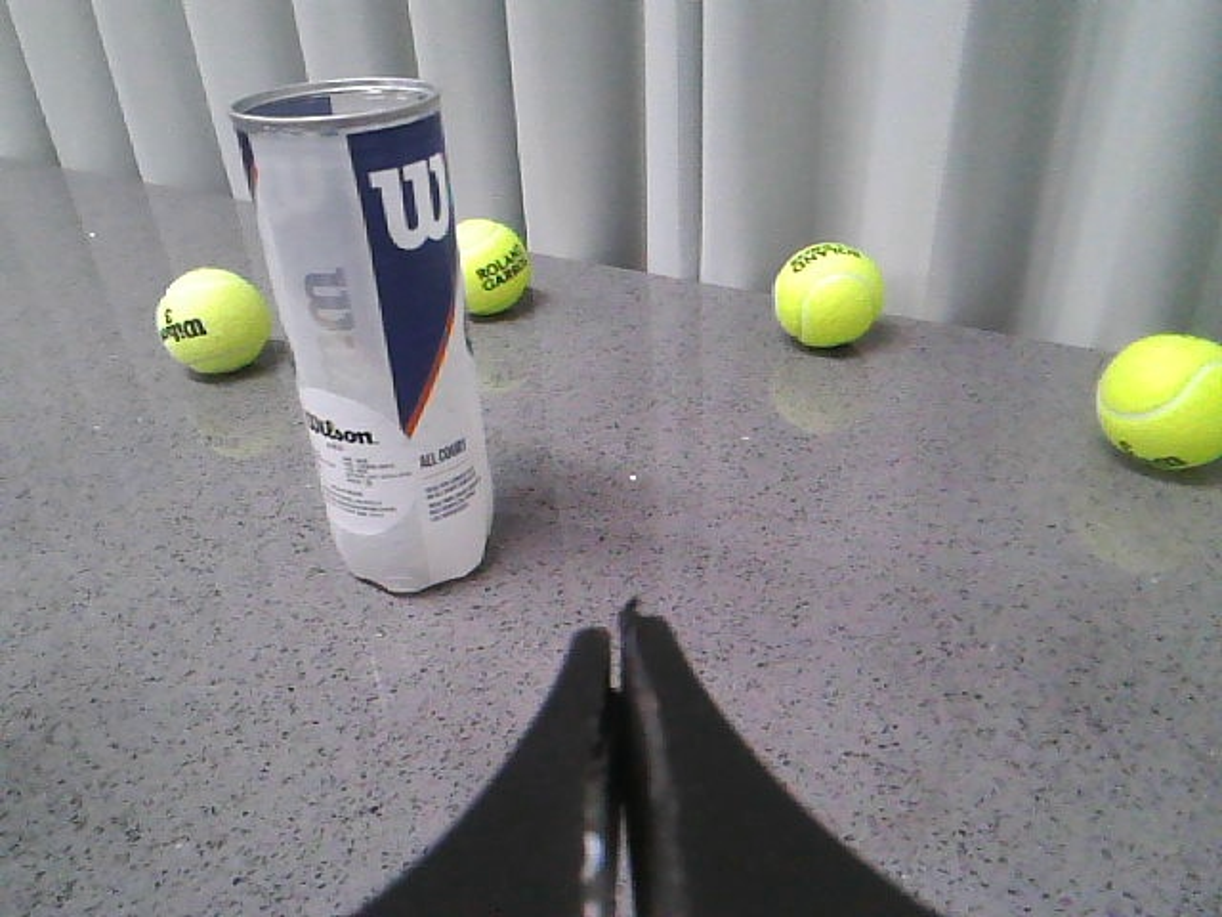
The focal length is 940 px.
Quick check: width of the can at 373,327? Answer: approximately 6.7 cm
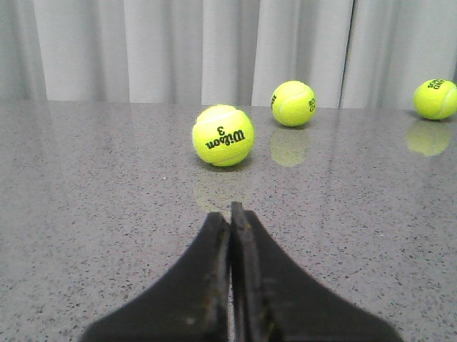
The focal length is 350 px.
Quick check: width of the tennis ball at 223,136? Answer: approximately 7.0 cm
